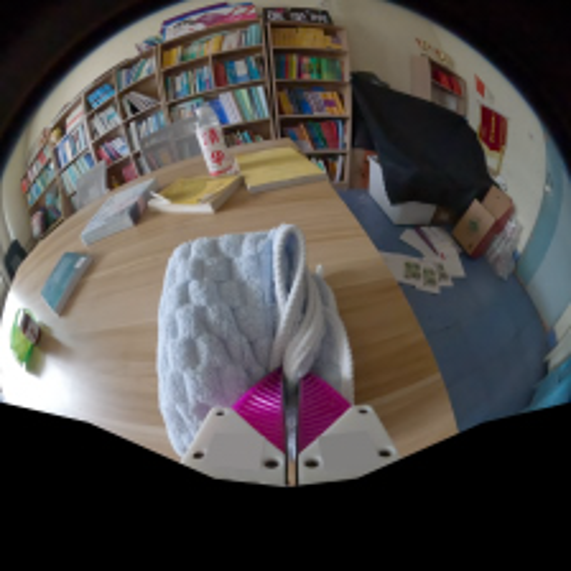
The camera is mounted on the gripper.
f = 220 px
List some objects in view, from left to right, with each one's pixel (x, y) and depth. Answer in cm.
1. gray book: [121, 210]; 42.4 cm
2. yellow book: [184, 195]; 44.6 cm
3. white bottle: [217, 159]; 46.3 cm
4. wooden bookshelf: [266, 126]; 147.4 cm
5. yellow book: [268, 169]; 49.9 cm
6. yellow book: [286, 105]; 130.1 cm
7. wooden bookshelf: [322, 154]; 168.0 cm
8. white box: [414, 212]; 140.5 cm

